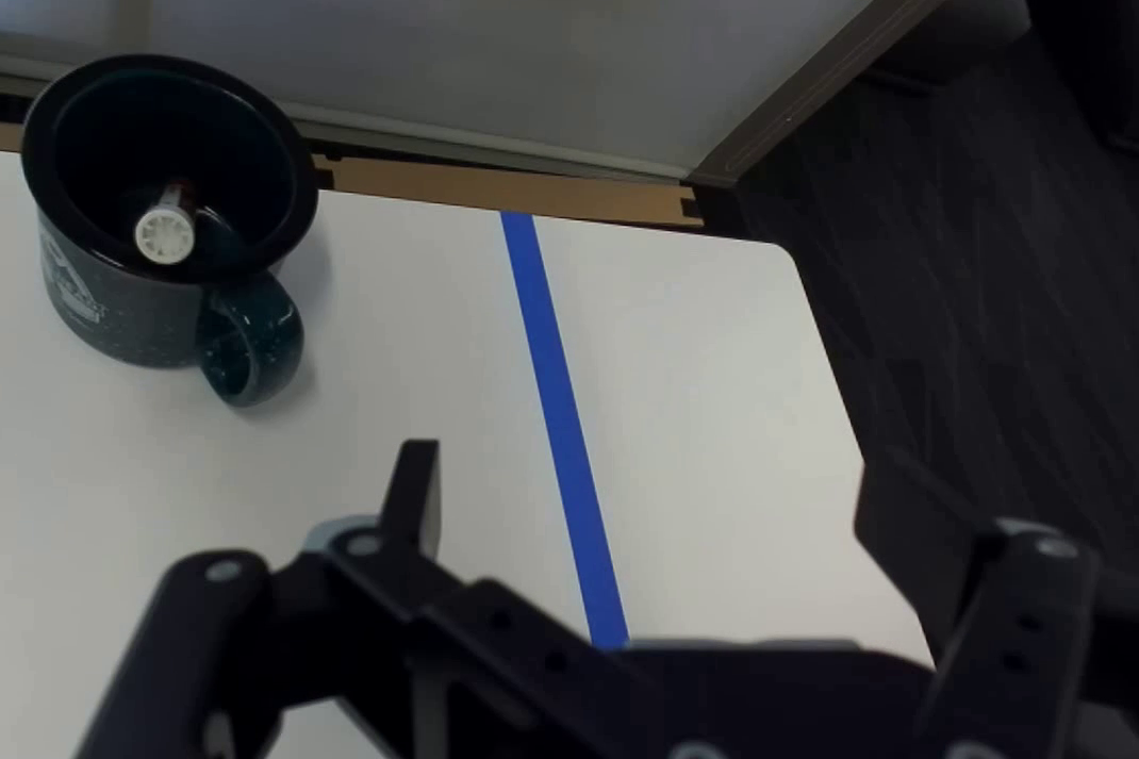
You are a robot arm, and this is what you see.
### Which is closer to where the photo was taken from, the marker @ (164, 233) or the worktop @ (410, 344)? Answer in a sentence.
The closer one is the marker.

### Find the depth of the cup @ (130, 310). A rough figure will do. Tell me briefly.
About 30 cm.

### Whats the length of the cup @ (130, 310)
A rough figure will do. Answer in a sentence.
It comes to about 13 cm.

